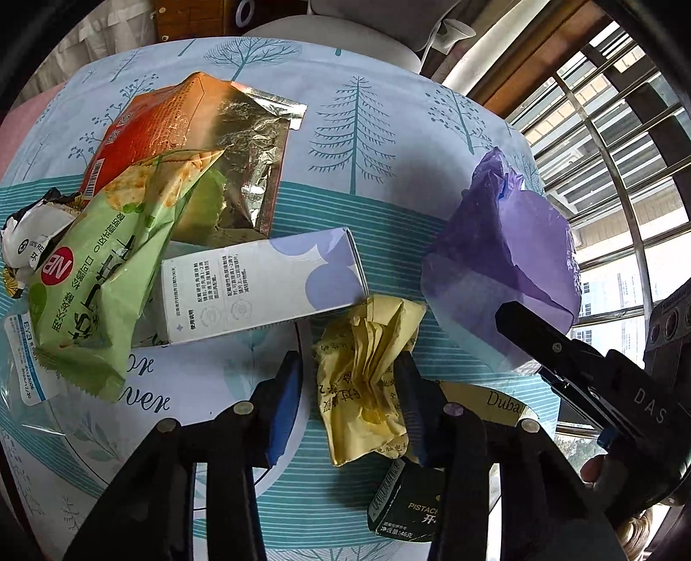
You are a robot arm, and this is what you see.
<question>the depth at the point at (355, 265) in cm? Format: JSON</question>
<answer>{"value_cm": 11.2}</answer>
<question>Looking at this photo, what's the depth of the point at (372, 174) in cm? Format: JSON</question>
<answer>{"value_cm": 16.5}</answer>
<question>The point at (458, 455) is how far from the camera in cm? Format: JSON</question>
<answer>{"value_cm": 5.5}</answer>
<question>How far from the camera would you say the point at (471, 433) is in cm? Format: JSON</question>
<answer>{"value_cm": 6.2}</answer>
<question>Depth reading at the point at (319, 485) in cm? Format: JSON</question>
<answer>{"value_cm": 11.8}</answer>
